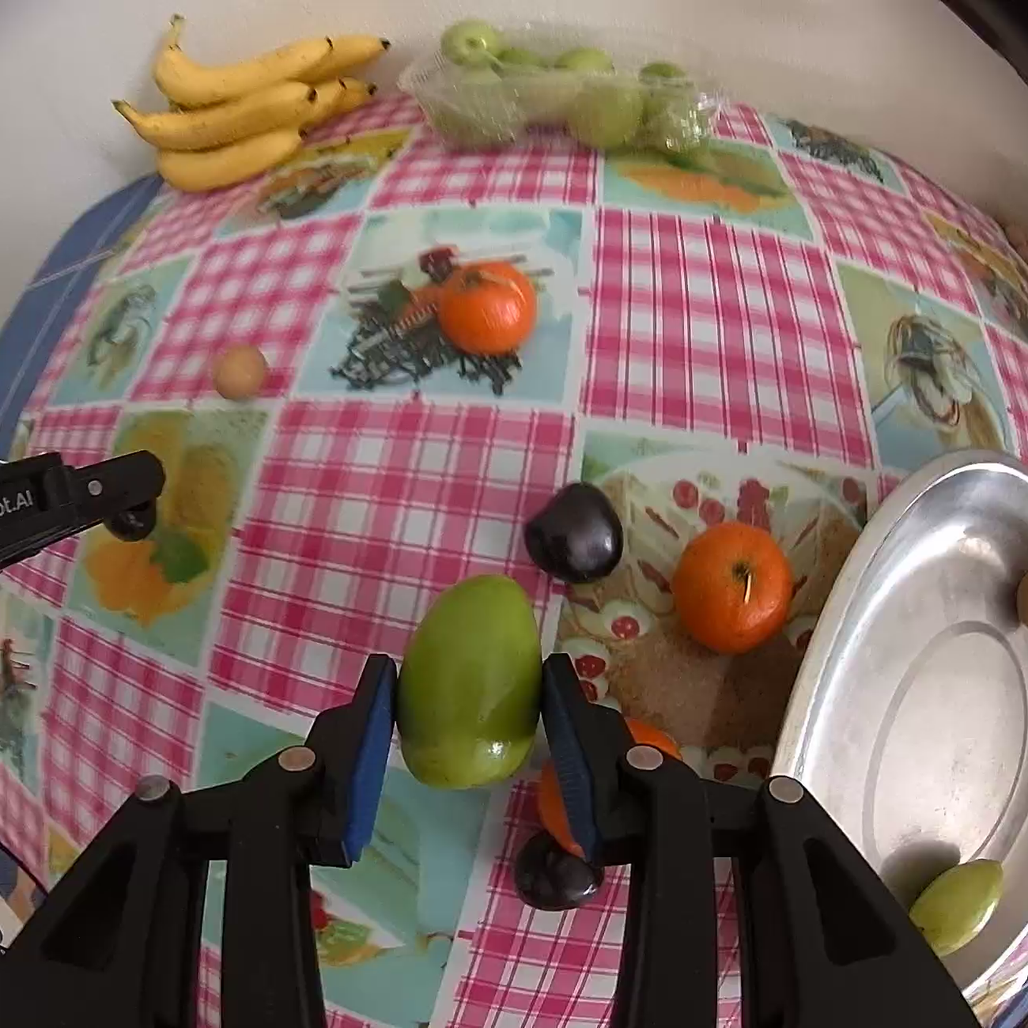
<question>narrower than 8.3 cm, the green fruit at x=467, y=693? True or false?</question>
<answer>true</answer>
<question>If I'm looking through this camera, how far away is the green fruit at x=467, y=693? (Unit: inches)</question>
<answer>4.0</answer>
